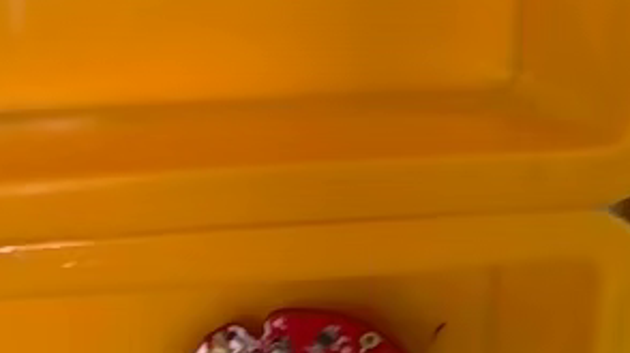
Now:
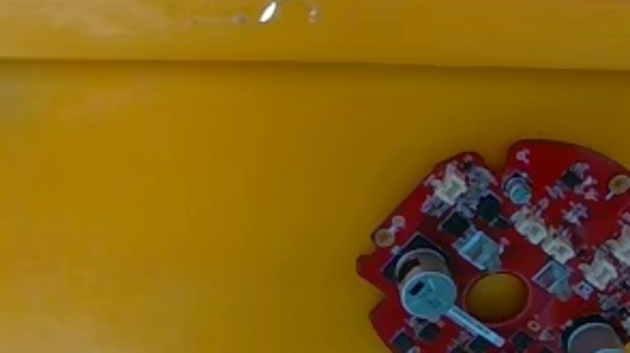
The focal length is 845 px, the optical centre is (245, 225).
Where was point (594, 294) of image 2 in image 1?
out of view
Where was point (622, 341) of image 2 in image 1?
out of view
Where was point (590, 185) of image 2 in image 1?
[344, 342]
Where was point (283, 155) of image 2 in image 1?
[73, 334]
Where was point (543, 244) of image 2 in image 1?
out of view
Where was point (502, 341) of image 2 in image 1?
out of view
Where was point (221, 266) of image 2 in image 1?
out of view
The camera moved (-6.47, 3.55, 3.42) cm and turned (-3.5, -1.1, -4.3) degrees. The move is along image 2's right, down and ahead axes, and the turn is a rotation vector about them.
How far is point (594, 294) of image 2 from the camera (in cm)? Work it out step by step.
Match in image 1: out of view, so can't triangulate
Estimated depth ≈ 25.8 cm
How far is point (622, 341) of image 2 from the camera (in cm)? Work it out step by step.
Match in image 1: out of view, so can't triangulate
Estimated depth ≈ 26.3 cm
